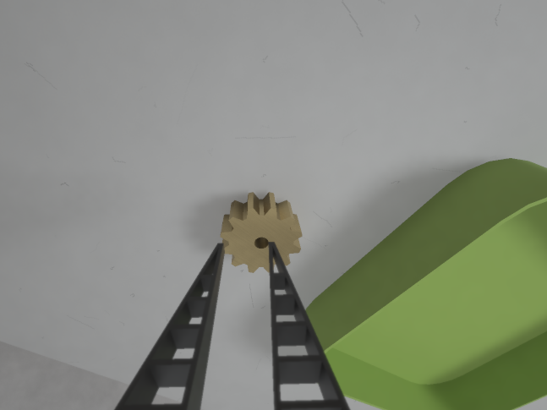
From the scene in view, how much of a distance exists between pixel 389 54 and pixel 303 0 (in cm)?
5.6

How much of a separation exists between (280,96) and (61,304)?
0.851 feet

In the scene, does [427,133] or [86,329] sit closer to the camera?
[427,133]

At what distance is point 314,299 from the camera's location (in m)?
0.248

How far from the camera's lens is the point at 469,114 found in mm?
172

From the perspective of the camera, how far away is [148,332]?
0.257m

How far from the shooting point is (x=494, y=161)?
0.188 m

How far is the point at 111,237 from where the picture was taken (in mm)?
198

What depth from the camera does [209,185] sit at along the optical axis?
182 millimetres

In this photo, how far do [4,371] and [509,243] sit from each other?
2.072ft

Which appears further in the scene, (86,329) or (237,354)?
(237,354)

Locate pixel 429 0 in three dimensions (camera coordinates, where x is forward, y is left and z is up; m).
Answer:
(0.140, -0.080, 0.106)

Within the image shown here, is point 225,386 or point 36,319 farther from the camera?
point 225,386

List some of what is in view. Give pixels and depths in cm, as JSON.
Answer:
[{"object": "gear", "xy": [259, 226], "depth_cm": 17.5}, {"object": "tray", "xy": [465, 312], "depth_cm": 27.0}]

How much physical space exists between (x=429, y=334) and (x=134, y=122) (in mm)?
339

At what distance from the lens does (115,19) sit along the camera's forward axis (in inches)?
5.21

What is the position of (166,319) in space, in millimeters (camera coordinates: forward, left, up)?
(249, 103, -110)

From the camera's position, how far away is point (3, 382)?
354mm
